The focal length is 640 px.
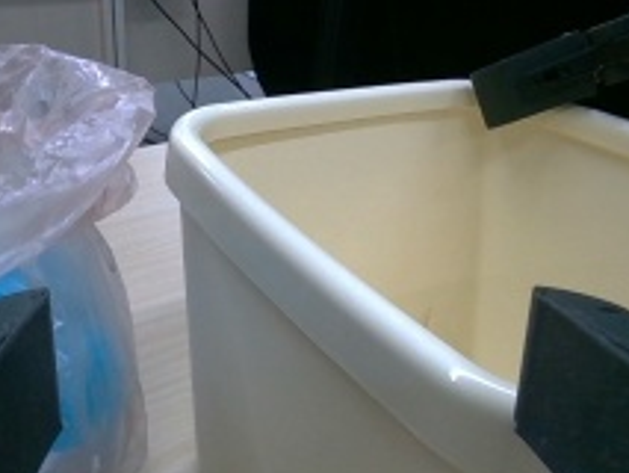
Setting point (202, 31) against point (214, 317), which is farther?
point (202, 31)

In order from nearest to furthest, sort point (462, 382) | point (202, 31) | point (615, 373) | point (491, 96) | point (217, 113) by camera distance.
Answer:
point (615, 373)
point (462, 382)
point (217, 113)
point (491, 96)
point (202, 31)

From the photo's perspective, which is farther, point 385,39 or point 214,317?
point 385,39

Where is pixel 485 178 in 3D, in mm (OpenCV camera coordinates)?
(72, -24, 285)

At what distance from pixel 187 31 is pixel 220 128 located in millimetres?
1634

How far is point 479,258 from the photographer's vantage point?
0.296 meters

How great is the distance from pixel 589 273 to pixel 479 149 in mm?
66

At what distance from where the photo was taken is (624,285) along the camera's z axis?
247mm

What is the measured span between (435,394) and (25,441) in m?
0.061

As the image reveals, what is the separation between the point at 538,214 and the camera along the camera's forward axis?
0.272 m

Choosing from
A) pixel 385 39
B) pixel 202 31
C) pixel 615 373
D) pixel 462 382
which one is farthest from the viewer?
pixel 202 31

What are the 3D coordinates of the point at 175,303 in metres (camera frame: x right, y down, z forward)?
(-0.082, 0.039, 0.369)

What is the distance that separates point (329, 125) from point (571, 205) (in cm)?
10.0

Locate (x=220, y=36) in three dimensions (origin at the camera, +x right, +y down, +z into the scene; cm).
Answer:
(-26.5, -55.0, 179.3)

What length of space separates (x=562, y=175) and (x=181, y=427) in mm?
192

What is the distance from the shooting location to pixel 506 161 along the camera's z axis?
0.277 m

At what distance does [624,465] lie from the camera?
0.077 metres

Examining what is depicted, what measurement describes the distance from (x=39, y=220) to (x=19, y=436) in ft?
0.272

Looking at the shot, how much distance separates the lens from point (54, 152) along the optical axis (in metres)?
0.164

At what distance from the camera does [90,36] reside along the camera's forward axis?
1592 millimetres

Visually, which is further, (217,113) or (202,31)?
(202,31)

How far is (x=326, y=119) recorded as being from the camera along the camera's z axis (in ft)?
0.769

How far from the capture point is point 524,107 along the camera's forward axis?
0.258 m
